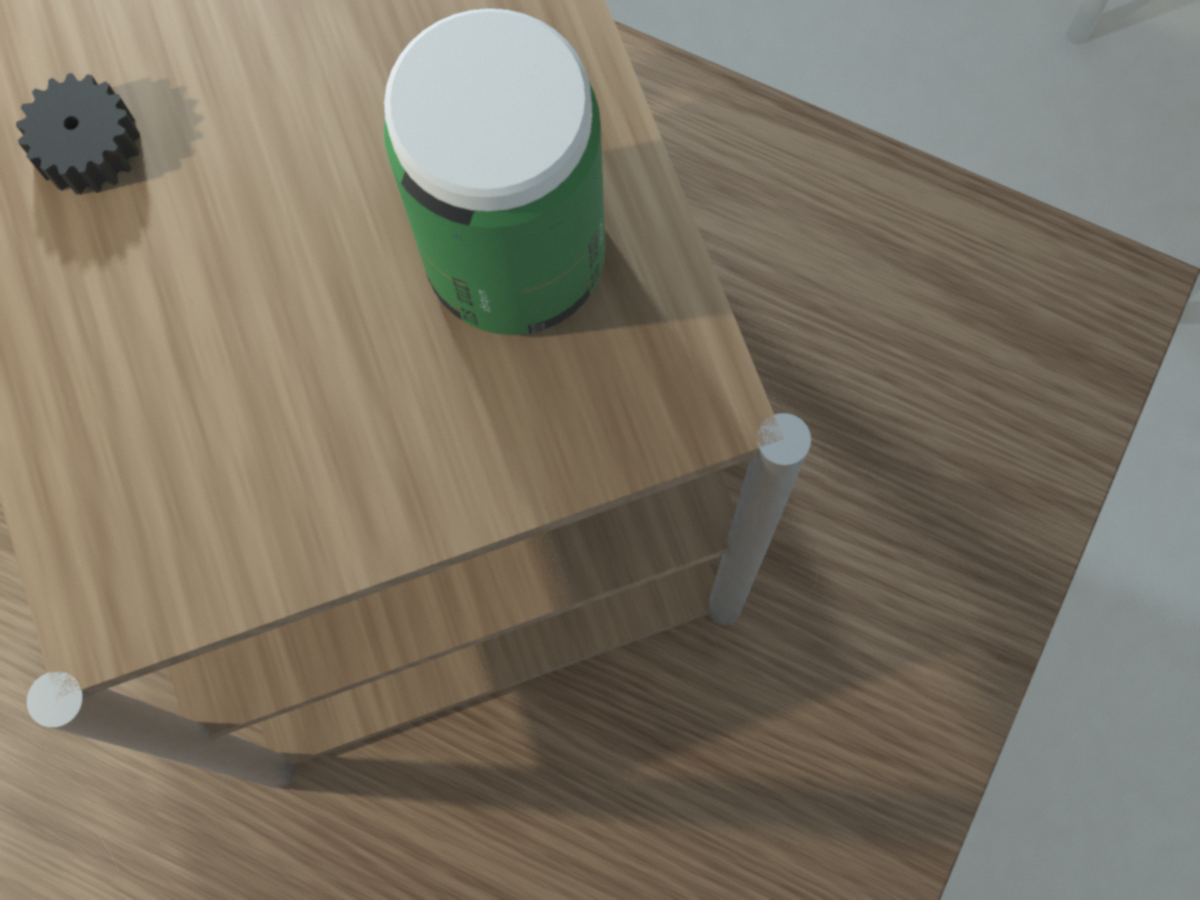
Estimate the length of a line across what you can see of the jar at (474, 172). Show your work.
Real size: about 7.0 cm
Edges: (394, 175), (602, 168)
Size in the image = sqrt((602 - 394)^2 + (175 - 168)^2) = 208 px
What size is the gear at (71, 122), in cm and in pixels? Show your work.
Real size: about 4.6 cm
Edges: (47, 88), (114, 185)
Size in the image = sqrt((114 - 47)^2 + (185 - 88)^2) = 118 px
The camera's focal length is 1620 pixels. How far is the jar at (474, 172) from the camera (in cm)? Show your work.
Depth = focal length * real size / size in the image = 1620 * 7.0 / 208 = 54.5 cm
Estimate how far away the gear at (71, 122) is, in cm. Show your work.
Depth = focal length * real size / size in the image = 1620 * 4.6 / 118 = 63.2 cm
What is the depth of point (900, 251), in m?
1.083
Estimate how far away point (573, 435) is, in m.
0.633
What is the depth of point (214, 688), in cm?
80.6
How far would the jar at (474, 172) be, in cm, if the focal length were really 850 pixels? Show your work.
Depth = focal length * real size / size in the image = 850 * 7.0 / 208 = 28.6 cm
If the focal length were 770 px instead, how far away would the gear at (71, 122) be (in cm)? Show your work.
Depth = focal length * real size / size in the image = 770 * 4.6 / 118 = 30.0 cm
